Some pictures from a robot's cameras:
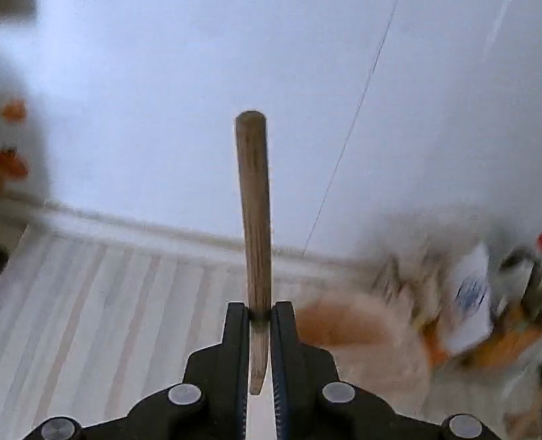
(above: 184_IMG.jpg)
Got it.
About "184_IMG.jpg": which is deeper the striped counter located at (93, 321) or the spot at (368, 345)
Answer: the striped counter located at (93, 321)
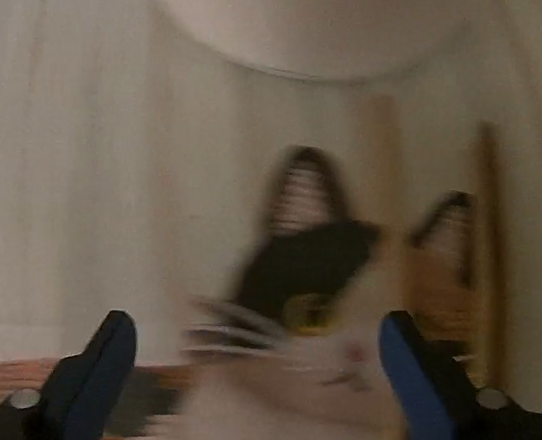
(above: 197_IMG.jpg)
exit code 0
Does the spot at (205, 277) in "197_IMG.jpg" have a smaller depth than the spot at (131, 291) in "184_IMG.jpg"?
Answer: yes
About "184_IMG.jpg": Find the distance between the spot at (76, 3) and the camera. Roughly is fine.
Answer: 13in
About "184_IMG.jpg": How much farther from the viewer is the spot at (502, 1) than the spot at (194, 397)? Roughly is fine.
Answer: 9in
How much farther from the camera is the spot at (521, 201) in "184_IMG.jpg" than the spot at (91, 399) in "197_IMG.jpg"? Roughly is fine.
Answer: 15in
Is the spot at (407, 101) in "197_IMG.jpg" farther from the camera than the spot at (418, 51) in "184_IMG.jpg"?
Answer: no
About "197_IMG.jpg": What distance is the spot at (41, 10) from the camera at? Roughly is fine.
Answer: 7in
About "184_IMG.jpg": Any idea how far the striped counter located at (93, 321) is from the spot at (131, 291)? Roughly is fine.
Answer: 3in
